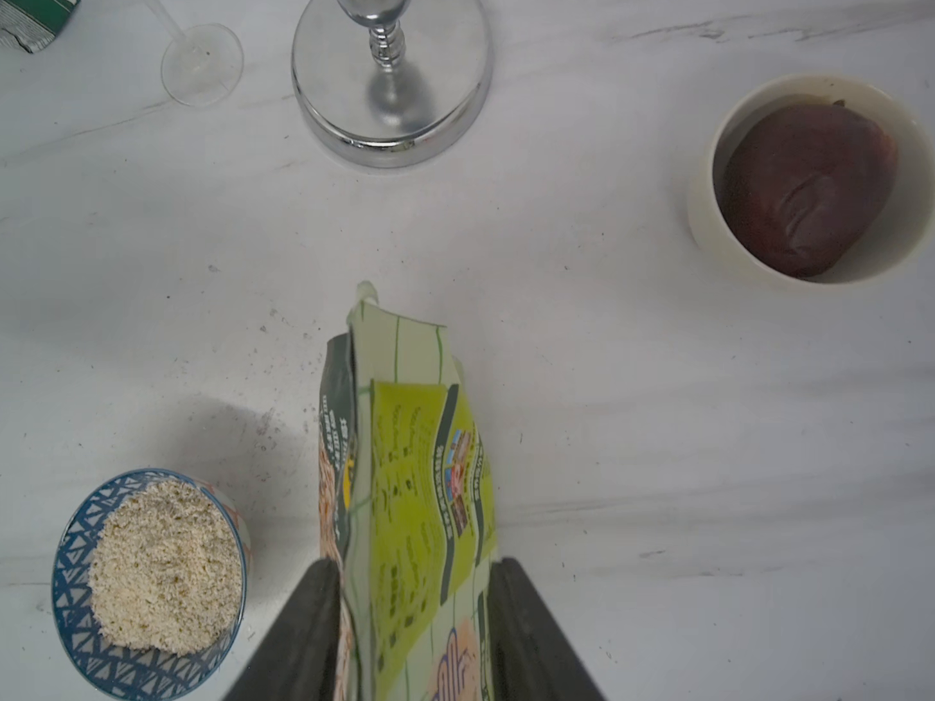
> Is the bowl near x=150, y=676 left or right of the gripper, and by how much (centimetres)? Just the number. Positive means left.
15.4
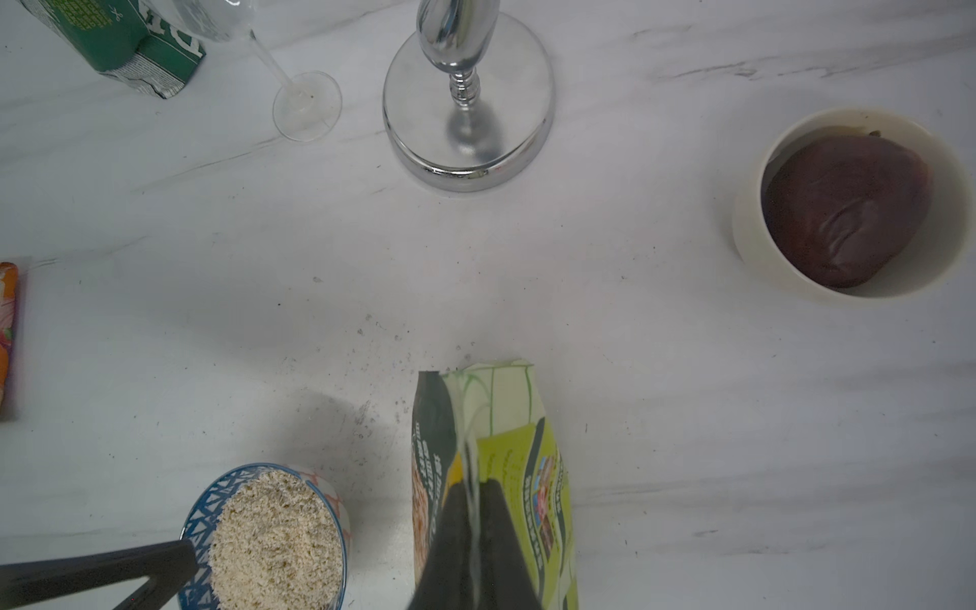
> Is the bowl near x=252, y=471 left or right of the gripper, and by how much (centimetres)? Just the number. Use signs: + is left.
15.1
